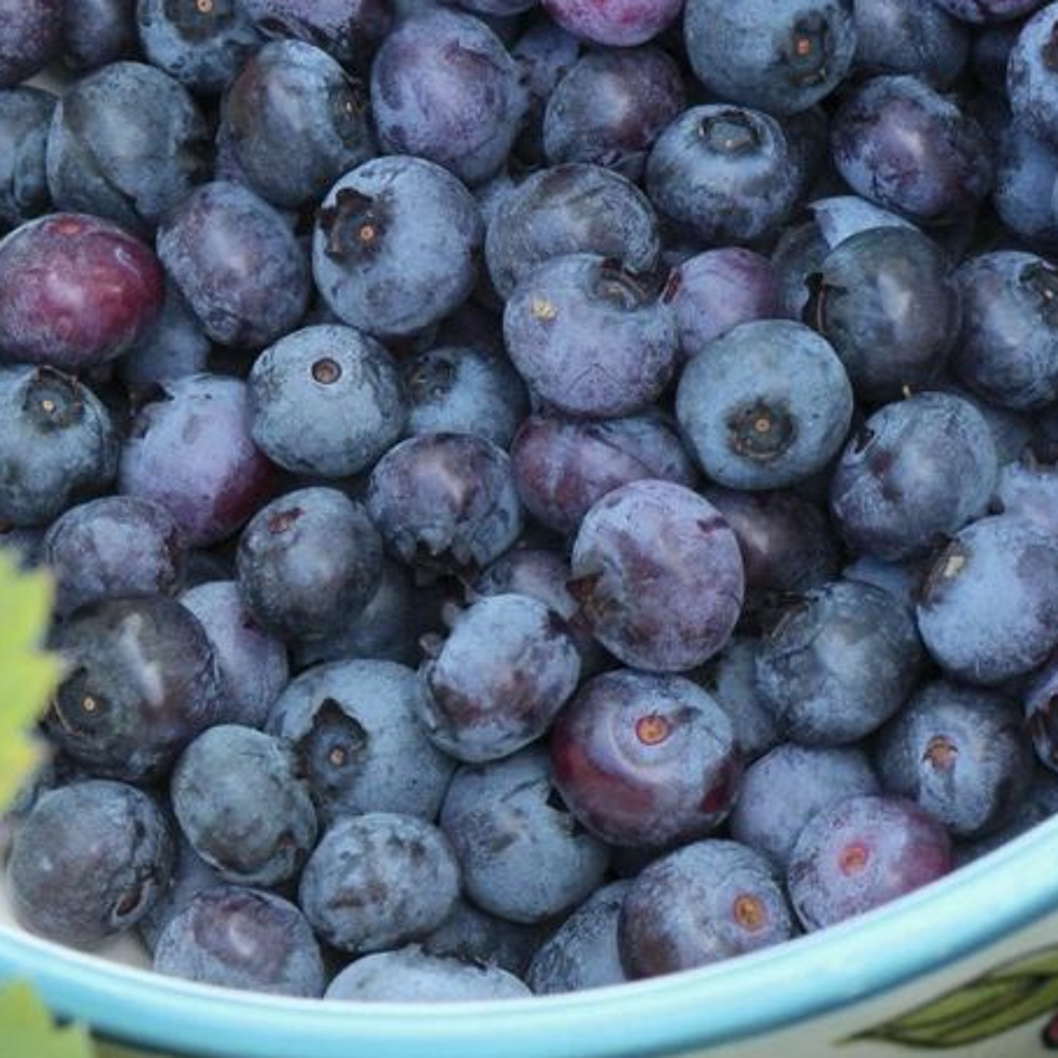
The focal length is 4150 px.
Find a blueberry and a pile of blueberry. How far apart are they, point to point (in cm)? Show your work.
Blueberry: at (420, 979), depth: about 34.7 cm
Pile of blueberry: at (644, 280), depth: about 37.3 cm
Difference across the image: about 6.1 cm
Depth difference = 37.3 - 34.7 = 2.6 cm
Straight-line distance = sqrt(difference across the image^2 + depth difference^2) = sqrt(6.1^2 + 2.6^2) = 6.6 cm
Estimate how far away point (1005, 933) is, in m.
0.302
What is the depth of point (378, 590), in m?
0.371
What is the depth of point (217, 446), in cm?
37.4
